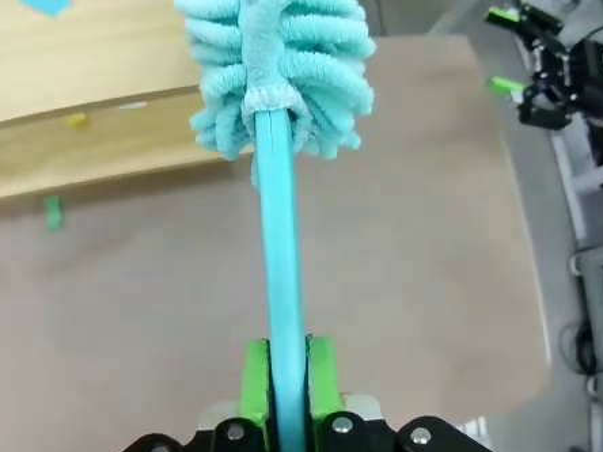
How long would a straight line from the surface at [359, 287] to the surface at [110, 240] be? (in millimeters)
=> 340 mm
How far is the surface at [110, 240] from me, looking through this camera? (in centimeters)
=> 61 cm
